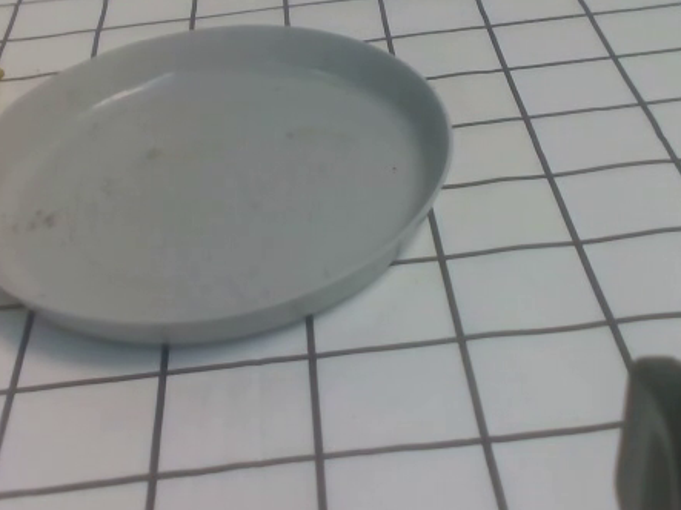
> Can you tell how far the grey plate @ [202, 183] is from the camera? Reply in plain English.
In this image, the depth of the grey plate @ [202, 183] is roughly 14.4 in.
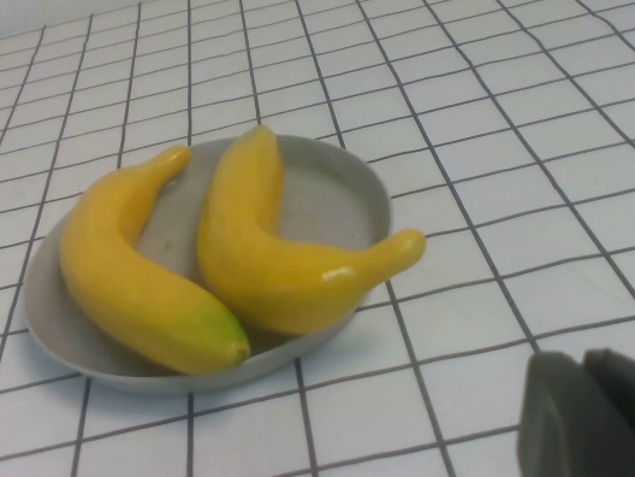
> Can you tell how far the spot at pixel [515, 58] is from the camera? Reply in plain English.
In this image, the depth of the spot at pixel [515, 58] is roughly 19.6 in.
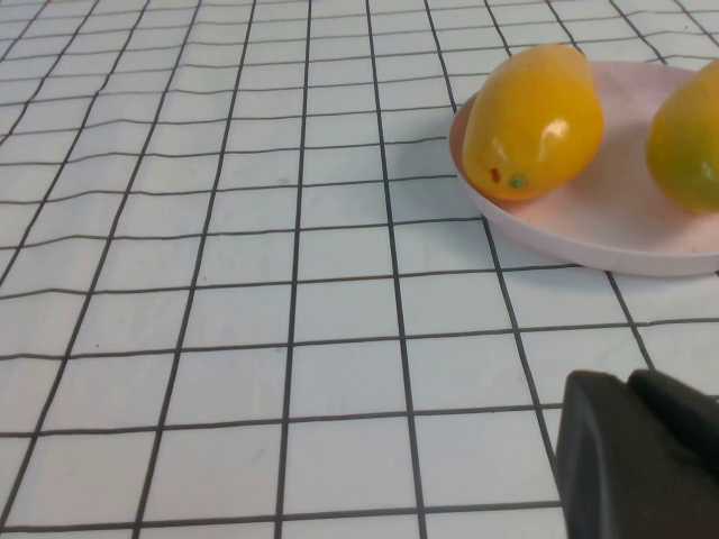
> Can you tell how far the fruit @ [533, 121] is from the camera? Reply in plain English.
In this image, the depth of the fruit @ [533, 121] is roughly 12.1 in.
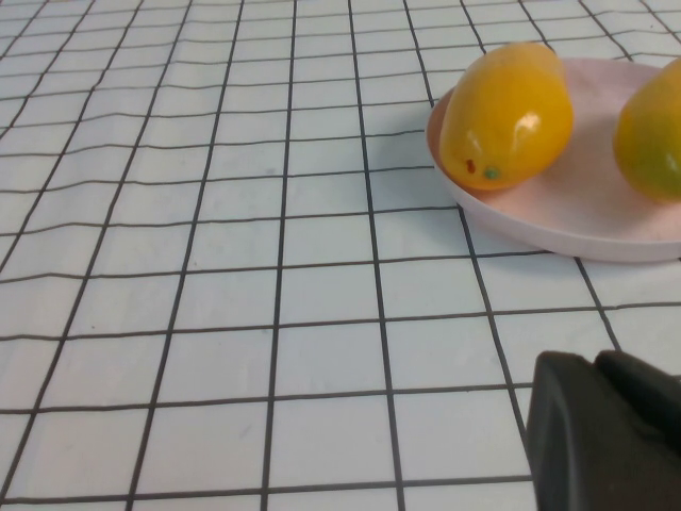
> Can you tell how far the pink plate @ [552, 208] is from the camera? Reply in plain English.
In this image, the depth of the pink plate @ [552, 208] is roughly 13.3 in.
